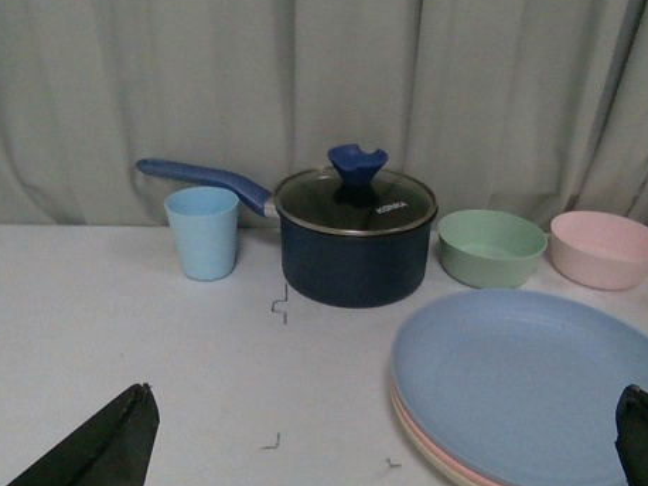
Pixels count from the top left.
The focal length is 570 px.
Input: Does the blue plate at column 512, row 379 lie left or right of the jaws?
Output: right
Input: Going 10 cm along the direction the fingers point: short of the blue plate at column 512, row 379 still? True or false?
Output: true
